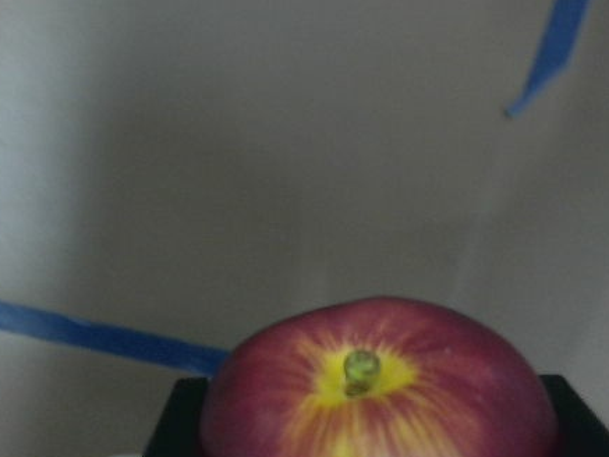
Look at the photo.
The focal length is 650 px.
How far away from the viewer does the apple sit? Estimated at 12cm.
I'd like to know the vertical offset, gripper frame, from my fingers' line to the apple. A correction of 2cm up.
